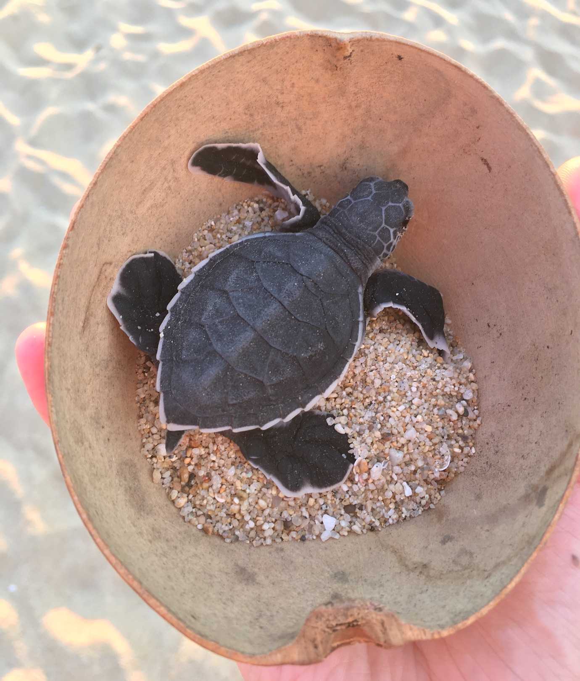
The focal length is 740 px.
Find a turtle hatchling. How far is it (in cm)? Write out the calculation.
Location: (273, 320)
Edges: (170, 451), (365, 179)
Size in the image = √((365 − 170)² + (451 − 179)²) = 335 px
True size ≈ 6.6 cm
Depth = focal length × true size / size in the image = 740 × 6.6 / 335 = 14.6 cm
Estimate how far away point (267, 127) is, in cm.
14.9
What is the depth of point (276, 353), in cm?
14.1
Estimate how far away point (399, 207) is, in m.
0.152
